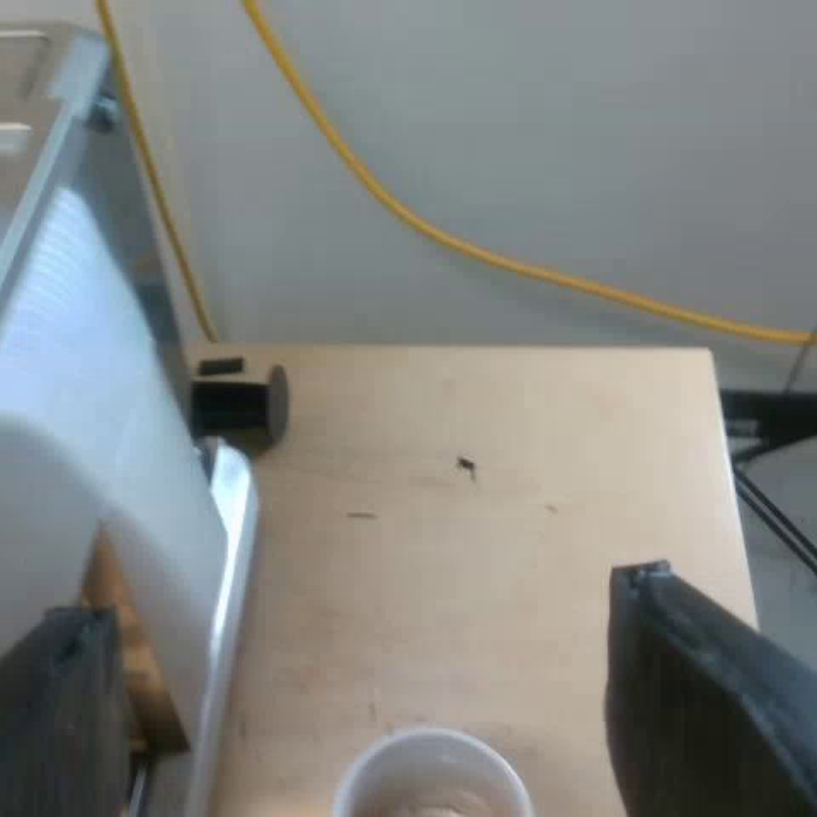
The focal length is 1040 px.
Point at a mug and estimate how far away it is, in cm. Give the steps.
Position in the image: (434, 778)
Edge pixels: (348, 772), (516, 772)
Size in pixels = 516 − 348 = 168 px
Actual size ≈ 7.0 cm
Depth = focal length × actual size / size in pixels = 1040 × 7.0 / 168 = 43.3 cm
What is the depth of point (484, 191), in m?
1.126
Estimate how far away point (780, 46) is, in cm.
94.6
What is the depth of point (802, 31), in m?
0.934
